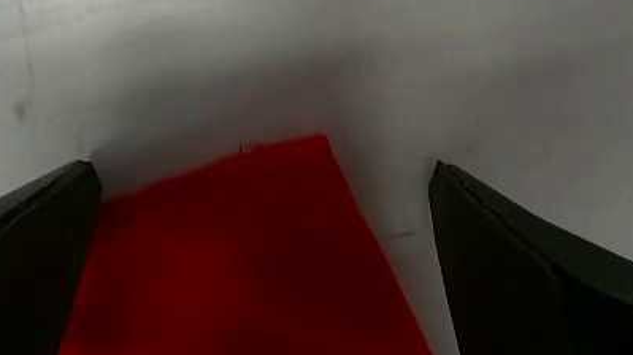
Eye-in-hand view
lateral offset of the cloth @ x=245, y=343 from the gripper fingers (cm)? Number only. Use signs: + is right.
Answer:
-0.5
